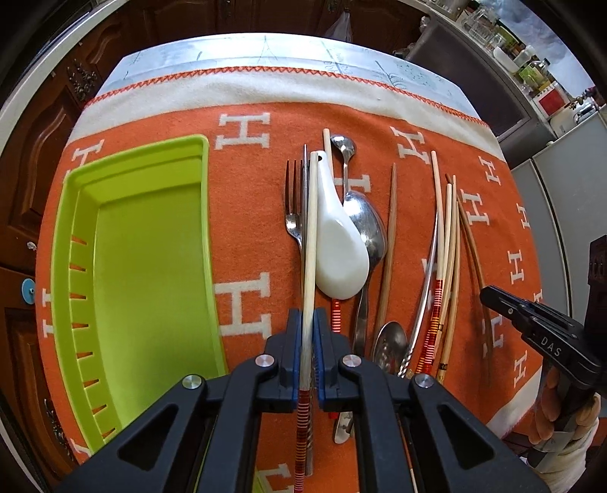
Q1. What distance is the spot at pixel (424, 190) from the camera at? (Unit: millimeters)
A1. 204 mm

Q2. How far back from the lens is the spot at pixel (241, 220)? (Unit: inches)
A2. 6.4 in

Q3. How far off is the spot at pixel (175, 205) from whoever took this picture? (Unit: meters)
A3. 0.153 m

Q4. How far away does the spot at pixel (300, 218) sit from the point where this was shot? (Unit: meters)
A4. 0.167 m

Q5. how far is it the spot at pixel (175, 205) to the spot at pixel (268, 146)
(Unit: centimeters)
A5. 9.0 cm

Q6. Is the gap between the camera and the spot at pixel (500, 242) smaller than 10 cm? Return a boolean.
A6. False

